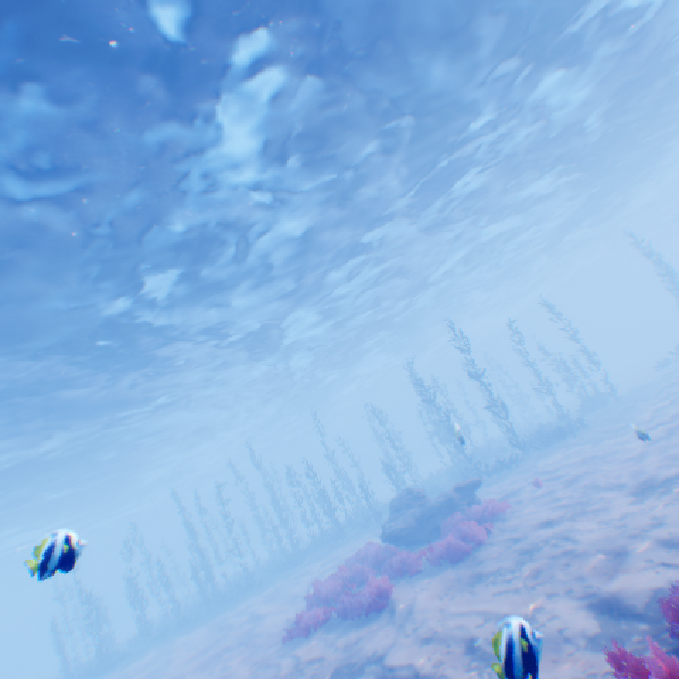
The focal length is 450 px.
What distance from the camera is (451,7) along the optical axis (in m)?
12.4

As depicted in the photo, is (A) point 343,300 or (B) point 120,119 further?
(A) point 343,300

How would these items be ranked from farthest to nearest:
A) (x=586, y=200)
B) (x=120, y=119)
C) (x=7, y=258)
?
1. (x=586, y=200)
2. (x=7, y=258)
3. (x=120, y=119)

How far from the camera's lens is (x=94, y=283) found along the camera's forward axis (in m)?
15.4

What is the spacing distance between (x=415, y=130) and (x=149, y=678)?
74.4 ft

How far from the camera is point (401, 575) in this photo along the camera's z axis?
12.9 m

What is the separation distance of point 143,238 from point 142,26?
22.2ft

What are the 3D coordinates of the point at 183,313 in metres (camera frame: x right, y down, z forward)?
(-7.06, -1.18, 20.18)

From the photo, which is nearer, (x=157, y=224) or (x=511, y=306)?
(x=157, y=224)

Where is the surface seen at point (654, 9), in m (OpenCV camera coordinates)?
(11.45, -12.05, 16.83)

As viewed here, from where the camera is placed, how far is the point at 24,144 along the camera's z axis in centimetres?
999

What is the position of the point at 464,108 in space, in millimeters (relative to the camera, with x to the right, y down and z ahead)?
(4537, -8441, 16641)

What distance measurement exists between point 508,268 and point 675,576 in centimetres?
3733

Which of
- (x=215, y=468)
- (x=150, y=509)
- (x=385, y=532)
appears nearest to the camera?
(x=385, y=532)

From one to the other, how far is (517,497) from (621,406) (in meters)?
11.8

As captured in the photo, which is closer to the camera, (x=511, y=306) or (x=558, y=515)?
(x=558, y=515)

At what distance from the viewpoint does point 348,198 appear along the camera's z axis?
18.3m

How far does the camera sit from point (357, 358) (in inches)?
1753

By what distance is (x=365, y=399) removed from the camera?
2899 inches

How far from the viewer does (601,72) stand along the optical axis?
1900cm

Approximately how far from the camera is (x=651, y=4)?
54.1ft

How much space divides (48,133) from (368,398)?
2606 inches

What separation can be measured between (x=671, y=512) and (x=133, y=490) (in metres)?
53.3
